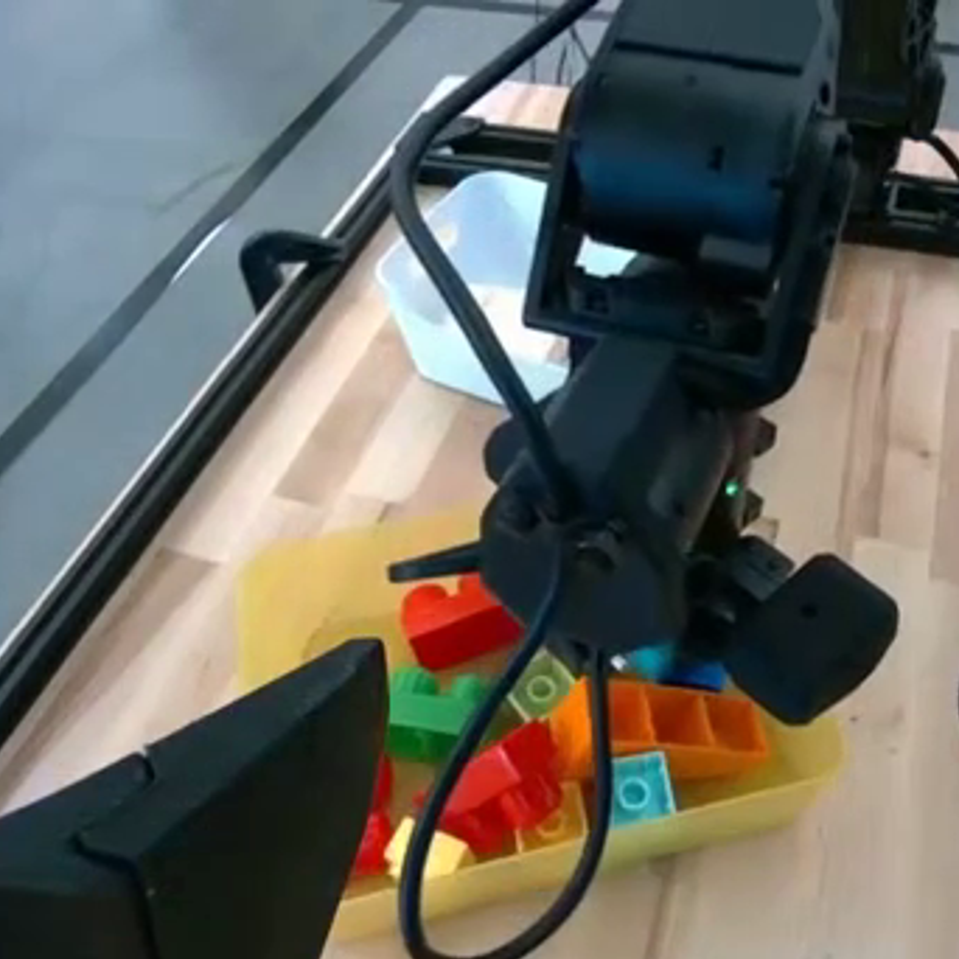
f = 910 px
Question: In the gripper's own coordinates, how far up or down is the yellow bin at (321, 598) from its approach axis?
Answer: 15.5 cm down

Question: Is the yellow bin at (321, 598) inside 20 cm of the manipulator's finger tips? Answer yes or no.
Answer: No

